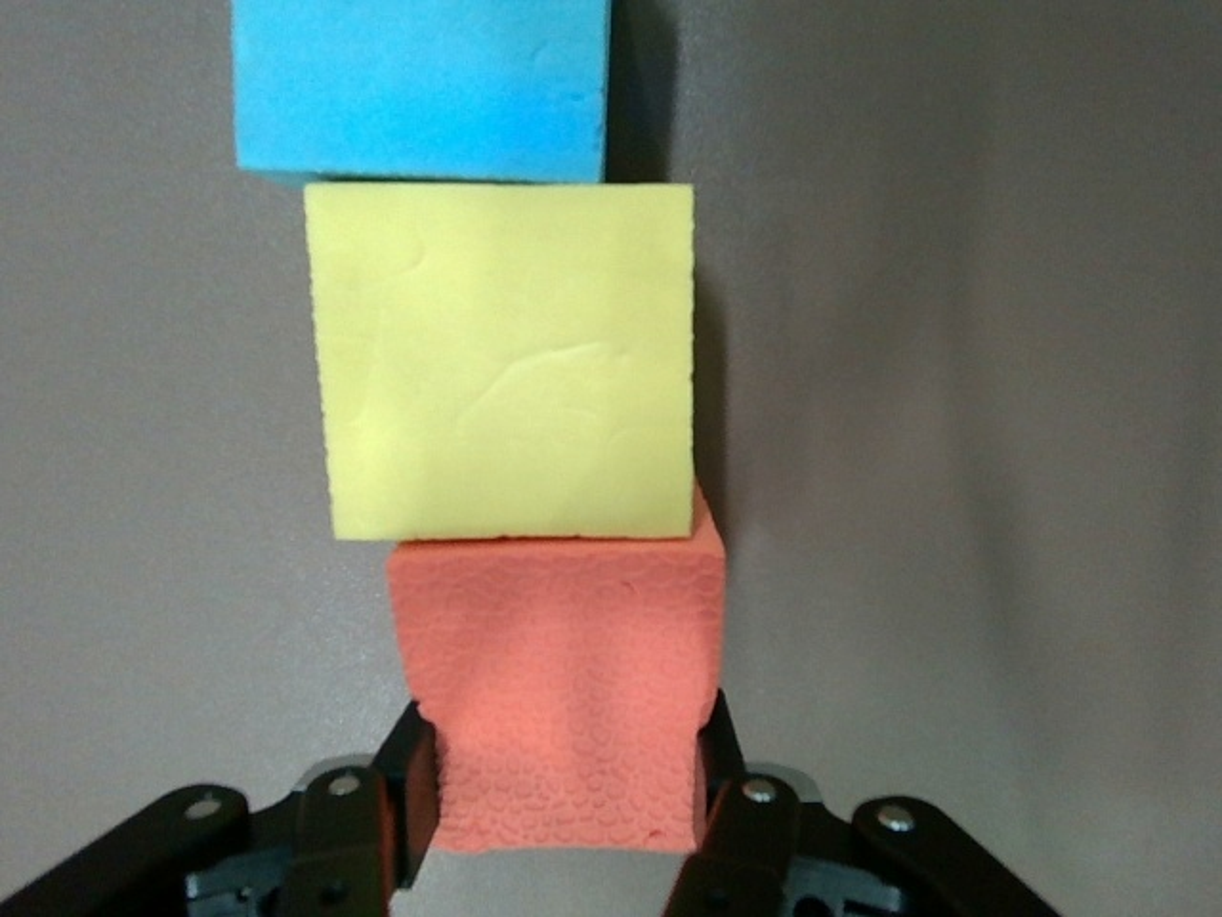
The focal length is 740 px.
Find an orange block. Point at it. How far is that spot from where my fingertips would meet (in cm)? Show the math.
Where the fingertips would meet: pixel (570, 746), depth: about 16.4 cm
Orange block: pixel (560, 688), depth: about 13.4 cm
Forward = object depth - fingertip depth = 13.4 - 16.4 = -3.0 cm
Right of the fingertips: about 0.0 cm
Down from the fingertips: about -2.2 cm
Total distance = sqrt(forward^2 + right^2 + down^2) = sqrt((-3.0)^2 + 0.0^2 + (-2.2)^2) = 3.7 cm
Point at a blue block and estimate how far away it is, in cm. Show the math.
Location: (419, 86)
Edges: (233, 91), (606, 91)
Size in the image = 606 - 233 = 373 px
True size: about 5.8 cm
Distance = focal length * true size / size in the image = 740 * 5.8 / 373 = 11.5 cm
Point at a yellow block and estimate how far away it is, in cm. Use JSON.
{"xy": [505, 363], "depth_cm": 12.3}
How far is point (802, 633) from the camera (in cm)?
20.5
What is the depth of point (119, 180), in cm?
16.6
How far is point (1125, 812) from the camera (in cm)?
22.7
